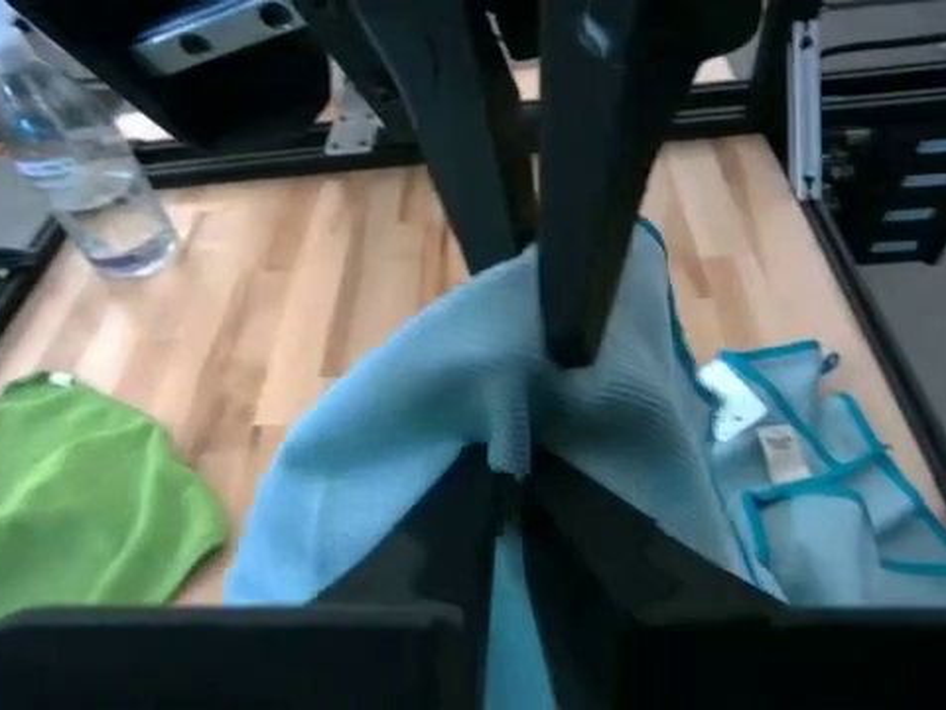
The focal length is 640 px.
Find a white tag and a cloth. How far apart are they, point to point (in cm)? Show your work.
White tag: pixel (779, 436), depth ≈ 39.4 cm
Cloth: pixel (42, 509), depth ≈ 41.8 cm
Difference in the image plane ≈ 47.6 cm
Depth difference = 41.8 - 39.4 = 2.4 cm
Total distance = sqrt(difference in the image plane^2 + depth difference^2) = sqrt(47.6^2 + 2.4^2) = 47.7 cm
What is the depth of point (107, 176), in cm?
55.3
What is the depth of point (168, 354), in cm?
54.4
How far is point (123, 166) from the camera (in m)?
0.564
